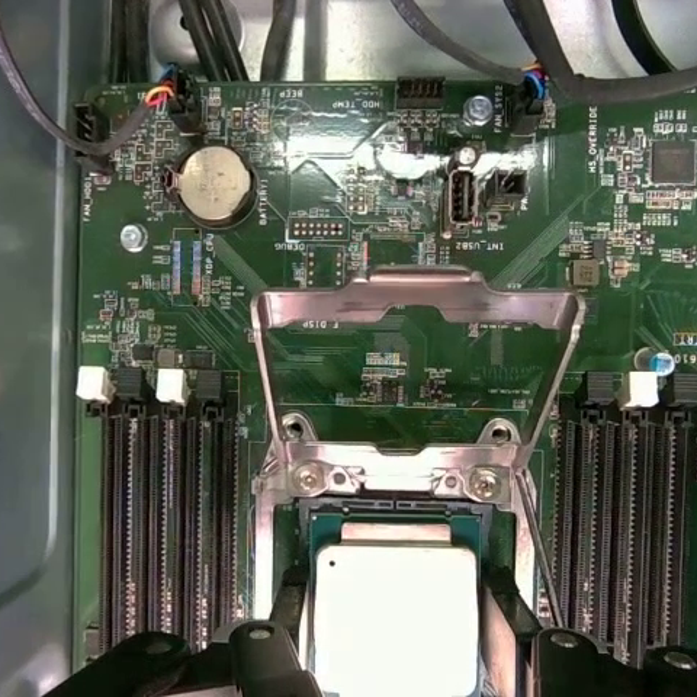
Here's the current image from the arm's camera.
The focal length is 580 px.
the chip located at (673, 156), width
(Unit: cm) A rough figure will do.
My estimate is 1 centimetre.

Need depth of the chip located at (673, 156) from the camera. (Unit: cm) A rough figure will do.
About 15 centimetres.

